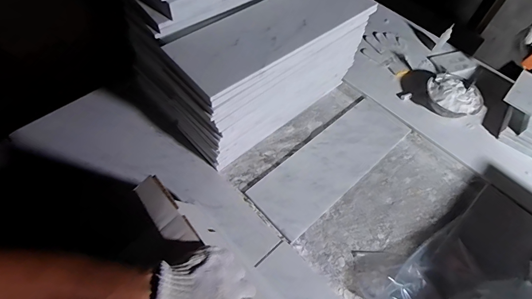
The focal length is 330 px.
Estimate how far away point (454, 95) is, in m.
0.896
